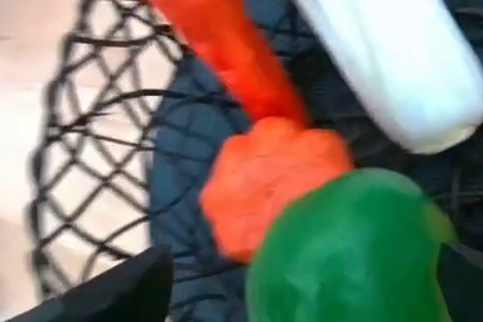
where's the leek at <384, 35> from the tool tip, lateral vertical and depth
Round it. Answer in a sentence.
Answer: From the current fingertip position, the leek at <384, 35> is reached by moving 3 cm right, 6 cm up and 7 cm forward.
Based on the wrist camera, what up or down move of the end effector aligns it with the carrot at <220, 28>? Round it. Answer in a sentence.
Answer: For the arm to point straight at the carrot at <220, 28>, its up/down shift in the gripper's own frame is 6 cm up.
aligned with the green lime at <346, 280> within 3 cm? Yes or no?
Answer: Yes
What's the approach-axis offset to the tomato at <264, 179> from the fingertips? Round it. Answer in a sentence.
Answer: Measured along the approach axis, the fingertips are short of the tomato at <264, 179> by 7 cm.
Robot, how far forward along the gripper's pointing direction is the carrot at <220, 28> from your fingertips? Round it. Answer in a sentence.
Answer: Only counting the approach direction, the carrot at <220, 28> is forward of the fingertip plane by 10 cm.
